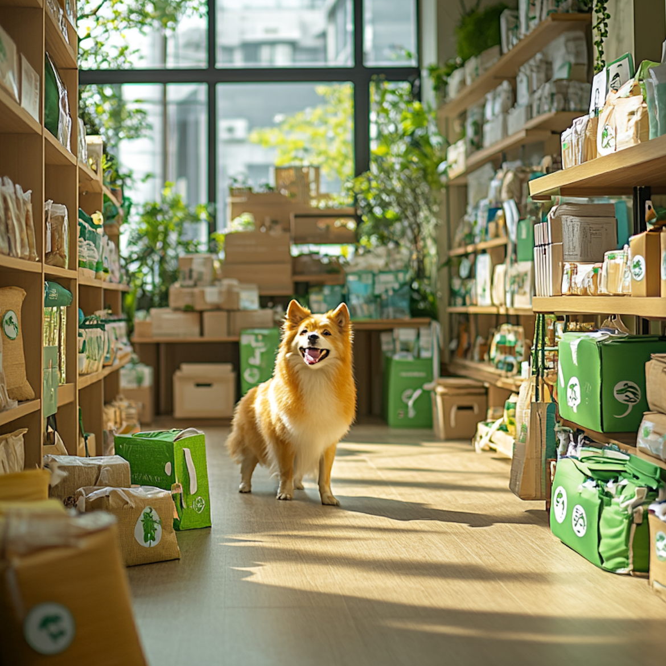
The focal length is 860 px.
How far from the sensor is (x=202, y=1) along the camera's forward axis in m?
7.93

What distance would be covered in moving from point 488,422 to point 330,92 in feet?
12.6

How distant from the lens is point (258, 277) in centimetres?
739

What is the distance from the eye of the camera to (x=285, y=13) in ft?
26.4

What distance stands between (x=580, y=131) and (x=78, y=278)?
2217 millimetres

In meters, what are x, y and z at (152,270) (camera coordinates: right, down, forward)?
(-1.62, -0.56, 7.66)

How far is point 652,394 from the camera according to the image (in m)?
2.88

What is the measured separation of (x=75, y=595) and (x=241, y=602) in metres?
0.94

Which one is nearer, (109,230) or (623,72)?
(623,72)

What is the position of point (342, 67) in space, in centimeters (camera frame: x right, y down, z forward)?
(9, -249, 808)

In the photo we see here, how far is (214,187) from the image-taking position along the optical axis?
8040mm

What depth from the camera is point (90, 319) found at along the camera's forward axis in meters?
4.19

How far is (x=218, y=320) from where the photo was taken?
7.11m

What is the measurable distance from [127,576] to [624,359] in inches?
73.6

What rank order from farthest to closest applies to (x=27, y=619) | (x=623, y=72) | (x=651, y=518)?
(x=623, y=72)
(x=651, y=518)
(x=27, y=619)

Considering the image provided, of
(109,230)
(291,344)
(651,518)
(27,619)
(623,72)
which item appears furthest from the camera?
(109,230)

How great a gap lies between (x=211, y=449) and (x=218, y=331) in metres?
1.63

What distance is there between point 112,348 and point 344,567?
2.29 m

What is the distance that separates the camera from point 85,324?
4085mm

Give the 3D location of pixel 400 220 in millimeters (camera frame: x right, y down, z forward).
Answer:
(589, -989, 7569)

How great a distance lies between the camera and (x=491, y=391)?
6.16 meters

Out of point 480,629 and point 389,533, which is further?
point 389,533

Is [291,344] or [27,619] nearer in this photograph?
[27,619]
